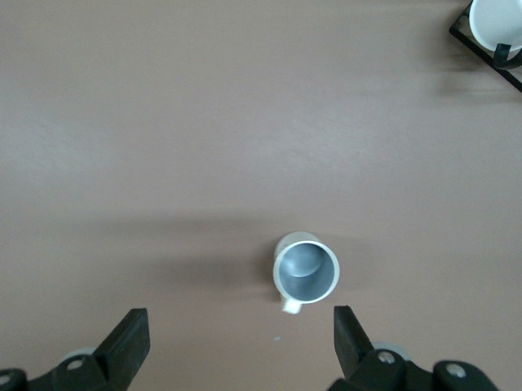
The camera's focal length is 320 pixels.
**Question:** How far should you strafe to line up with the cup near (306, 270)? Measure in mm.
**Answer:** right by 82mm

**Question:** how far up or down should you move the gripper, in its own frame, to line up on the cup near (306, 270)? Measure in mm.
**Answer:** down by 96mm

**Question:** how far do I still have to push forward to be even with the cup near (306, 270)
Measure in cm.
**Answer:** 32.6cm

